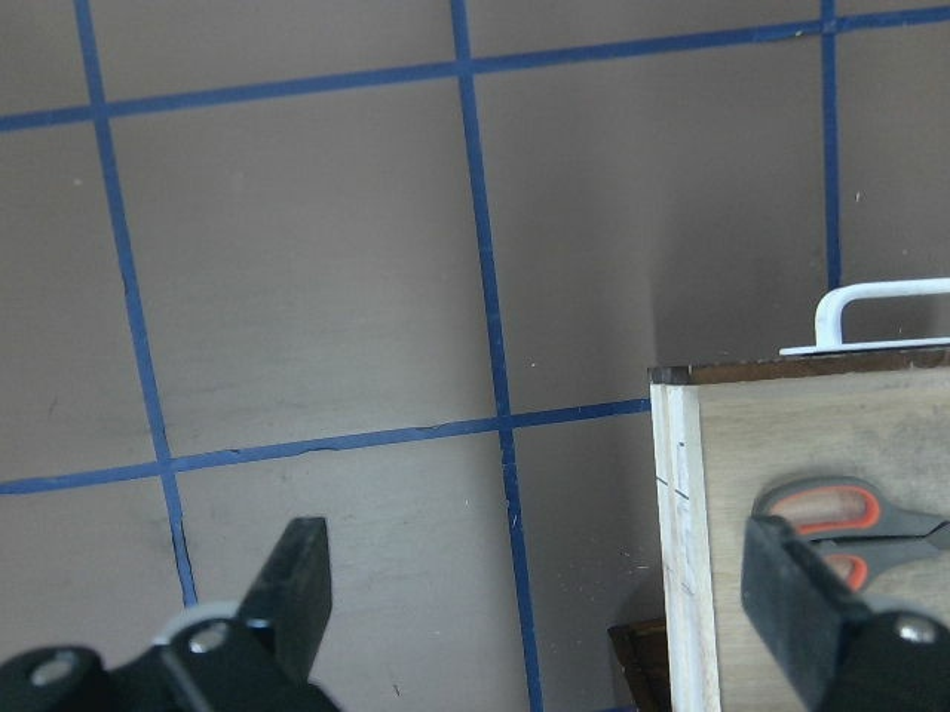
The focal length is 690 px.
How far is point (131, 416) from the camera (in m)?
0.47
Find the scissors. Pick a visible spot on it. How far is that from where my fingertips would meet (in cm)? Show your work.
Where the fingertips would meet: pixel (536, 522), depth ≈ 15.9 cm
Scissors: pixel (863, 534), depth ≈ 38.7 cm
Ahead = object depth − fingertip depth = 38.7 − 15.9 = 22.8 cm
Right of the fingertips ≈ 19.9 cm
Down from the fingertips ≈ 6.2 cm
Total distance = √(ahead² + right² + down²) = √(22.8² + 19.9² + 6.2²) = 30.9 cm
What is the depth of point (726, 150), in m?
0.46
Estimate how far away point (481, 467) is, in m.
0.49
